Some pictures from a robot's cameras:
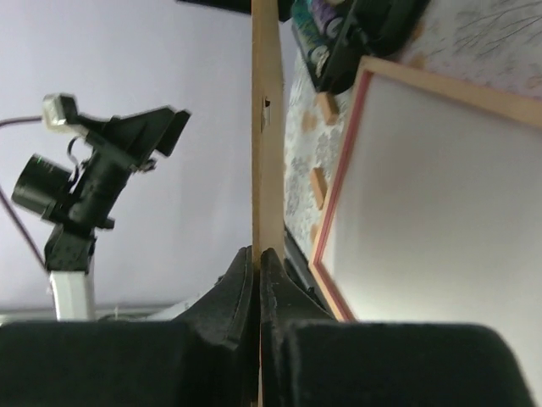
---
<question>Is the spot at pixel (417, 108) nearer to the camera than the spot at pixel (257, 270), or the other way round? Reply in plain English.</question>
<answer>Depth-wise, of the spot at pixel (257, 270) and the spot at pixel (417, 108), the nearer is the spot at pixel (257, 270).</answer>
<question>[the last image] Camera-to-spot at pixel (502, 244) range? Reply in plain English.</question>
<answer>The scene depth at the spot at pixel (502, 244) is 29.6 cm.</answer>
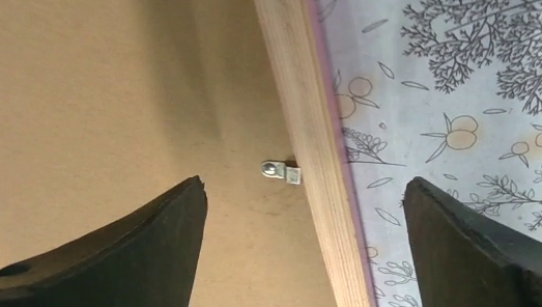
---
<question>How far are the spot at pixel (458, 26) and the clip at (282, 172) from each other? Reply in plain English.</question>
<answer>The Euclidean distance from the spot at pixel (458, 26) to the clip at (282, 172) measures 8.3 cm.</answer>
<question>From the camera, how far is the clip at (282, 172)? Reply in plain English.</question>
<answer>The clip at (282, 172) has a depth from the camera of 17.7 cm.</answer>
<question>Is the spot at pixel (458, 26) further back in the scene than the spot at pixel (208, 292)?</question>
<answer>No.</answer>
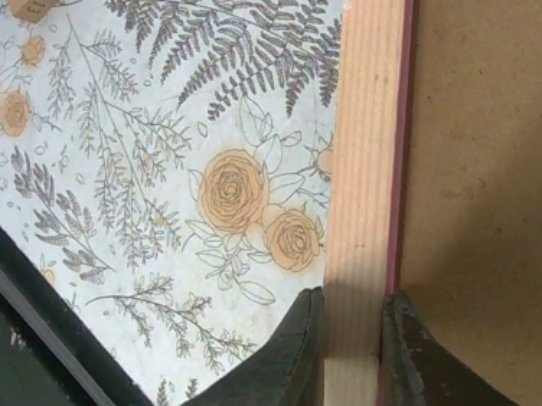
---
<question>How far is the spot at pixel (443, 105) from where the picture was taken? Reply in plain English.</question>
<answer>Measured from the camera, the spot at pixel (443, 105) is 15.0 cm away.</answer>
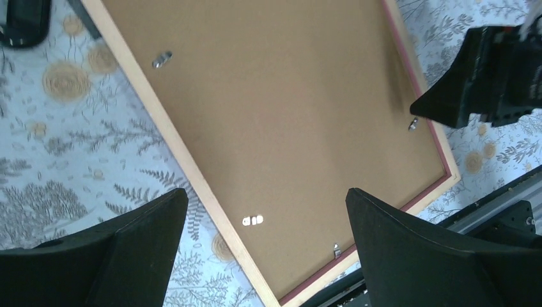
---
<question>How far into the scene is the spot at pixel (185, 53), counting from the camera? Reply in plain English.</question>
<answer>The estimated depth of the spot at pixel (185, 53) from the camera is 29.7 cm.</answer>
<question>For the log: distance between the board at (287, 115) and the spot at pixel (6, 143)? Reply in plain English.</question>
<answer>Measured in 3D, the distance from the board at (287, 115) to the spot at pixel (6, 143) is 28.2 cm.</answer>
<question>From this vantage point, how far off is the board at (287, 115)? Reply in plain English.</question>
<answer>The distance from the camera to the board at (287, 115) comes out to 33.7 cm.</answer>
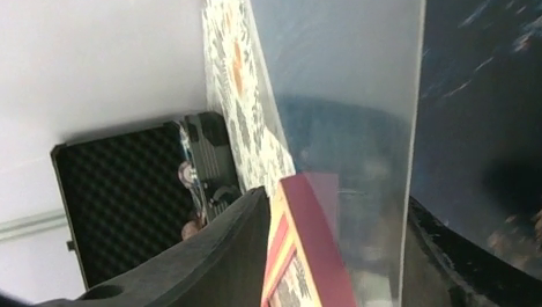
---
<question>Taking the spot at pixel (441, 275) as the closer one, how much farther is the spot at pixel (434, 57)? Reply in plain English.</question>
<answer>Compared with the spot at pixel (441, 275), the spot at pixel (434, 57) is farther from the lens by 6.4 cm.</answer>
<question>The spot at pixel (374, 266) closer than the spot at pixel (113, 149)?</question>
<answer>Yes.</answer>
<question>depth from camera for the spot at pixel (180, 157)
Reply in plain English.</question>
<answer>In camera coordinates, the spot at pixel (180, 157) has a depth of 89.1 cm.</answer>
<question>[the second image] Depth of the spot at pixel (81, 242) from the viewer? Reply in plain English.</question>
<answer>The distance from the camera to the spot at pixel (81, 242) comes out to 9.8 cm.</answer>
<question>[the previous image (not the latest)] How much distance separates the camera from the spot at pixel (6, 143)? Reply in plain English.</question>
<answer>The distance between the lens and the spot at pixel (6, 143) is 25.3 cm.</answer>
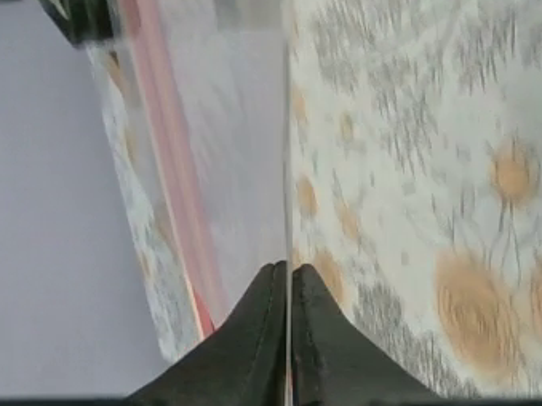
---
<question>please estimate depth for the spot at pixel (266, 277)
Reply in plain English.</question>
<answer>The range from the camera to the spot at pixel (266, 277) is 13.2 cm.</answer>
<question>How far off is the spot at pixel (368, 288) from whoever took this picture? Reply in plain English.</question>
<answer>From the look of it, the spot at pixel (368, 288) is 28.0 cm from the camera.</answer>
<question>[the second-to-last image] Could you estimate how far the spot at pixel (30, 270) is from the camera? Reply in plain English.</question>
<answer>The distance from the camera to the spot at pixel (30, 270) comes out to 105.5 cm.</answer>
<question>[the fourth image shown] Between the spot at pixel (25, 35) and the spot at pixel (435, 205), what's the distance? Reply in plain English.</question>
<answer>The Euclidean distance from the spot at pixel (25, 35) to the spot at pixel (435, 205) measures 53.6 cm.</answer>
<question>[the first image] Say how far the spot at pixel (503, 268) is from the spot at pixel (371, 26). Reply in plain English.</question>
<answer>Measured in 3D, the distance from the spot at pixel (503, 268) to the spot at pixel (371, 26) is 30.9 cm.</answer>
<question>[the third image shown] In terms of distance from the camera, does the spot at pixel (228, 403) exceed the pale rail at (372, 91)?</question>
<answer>No.</answer>
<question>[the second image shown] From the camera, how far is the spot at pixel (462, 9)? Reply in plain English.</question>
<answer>The spot at pixel (462, 9) has a depth from the camera of 13.9 cm.</answer>
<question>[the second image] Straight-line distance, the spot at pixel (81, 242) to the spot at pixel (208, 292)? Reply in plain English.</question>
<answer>The straight-line distance between the spot at pixel (81, 242) and the spot at pixel (208, 292) is 13.6 cm.</answer>
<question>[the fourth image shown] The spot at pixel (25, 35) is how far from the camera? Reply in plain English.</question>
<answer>The distance between the lens and the spot at pixel (25, 35) is 23.9 cm.</answer>
